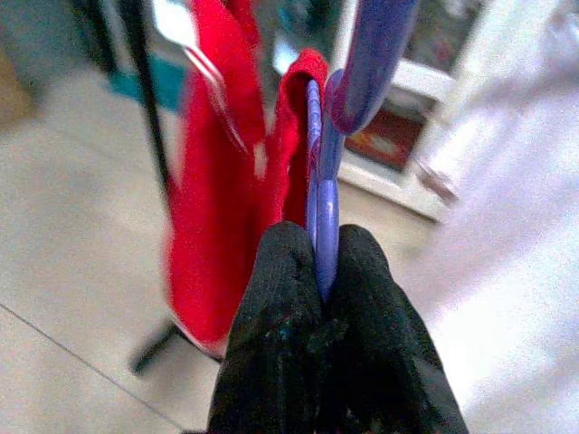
Kindly provide the distance between pixel 141,374 and pixel 431,89. I need it in inches. Round it. 39 in
Please report the distance between the lens and pixel 313,130. I need it in inches. Round it. 5 in
Estimate the camera's range to pixel 430,177. I need it in inches. Round it. 19 in
Along the viewing direction, how far away is pixel 141,374 in inches? Round it. 32 in
What's the camera's distance to pixel 380,259 in inches? Round it. 3 in
What depth does the camera see pixel 153,360 at in inches? Round it. 33 in
Out of pixel 431,89 and pixel 526,166, which one is the farther away? Pixel 431,89
